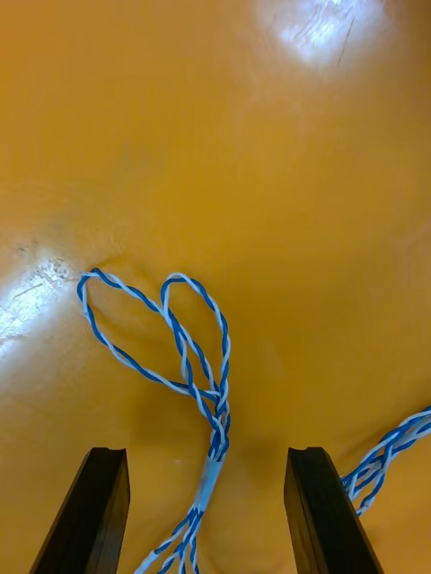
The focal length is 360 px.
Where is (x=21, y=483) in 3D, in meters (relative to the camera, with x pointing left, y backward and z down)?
(0.065, -0.121, 0.068)

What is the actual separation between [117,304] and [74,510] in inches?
2.07

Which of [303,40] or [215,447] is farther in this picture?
[215,447]

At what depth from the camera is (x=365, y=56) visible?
0.294 ft

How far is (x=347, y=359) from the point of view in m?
0.110

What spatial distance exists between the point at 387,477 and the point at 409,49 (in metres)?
0.131

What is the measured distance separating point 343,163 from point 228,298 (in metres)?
0.049

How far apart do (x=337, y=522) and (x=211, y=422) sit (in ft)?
0.150

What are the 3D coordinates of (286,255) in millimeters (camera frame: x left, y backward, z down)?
(-23, -102, -9)

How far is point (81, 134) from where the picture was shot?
0.307ft

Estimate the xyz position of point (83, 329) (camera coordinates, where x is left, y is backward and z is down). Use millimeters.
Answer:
(38, -107, 13)

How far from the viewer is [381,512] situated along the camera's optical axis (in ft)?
0.411

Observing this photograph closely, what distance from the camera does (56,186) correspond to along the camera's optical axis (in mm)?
97

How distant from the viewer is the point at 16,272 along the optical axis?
102mm

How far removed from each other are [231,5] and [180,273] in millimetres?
69

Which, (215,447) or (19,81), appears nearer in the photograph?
(19,81)

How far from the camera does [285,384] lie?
11.2 centimetres

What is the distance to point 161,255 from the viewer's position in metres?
0.102

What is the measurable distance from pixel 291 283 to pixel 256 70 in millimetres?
58

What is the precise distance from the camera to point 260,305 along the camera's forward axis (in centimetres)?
10.5

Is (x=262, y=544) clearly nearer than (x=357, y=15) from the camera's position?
No
